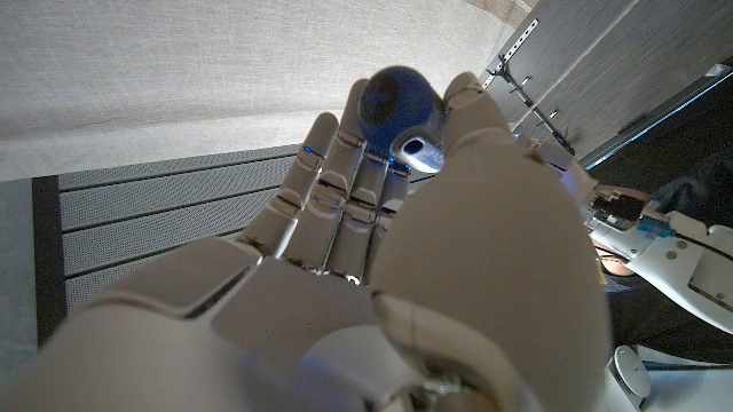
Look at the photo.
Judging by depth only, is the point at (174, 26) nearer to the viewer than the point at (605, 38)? Yes
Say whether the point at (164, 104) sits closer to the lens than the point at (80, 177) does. Yes
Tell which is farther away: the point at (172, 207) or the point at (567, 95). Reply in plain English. It would be the point at (567, 95).
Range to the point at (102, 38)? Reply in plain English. It's 410 mm away.
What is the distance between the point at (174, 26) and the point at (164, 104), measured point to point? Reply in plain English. Best guess: 160 mm.
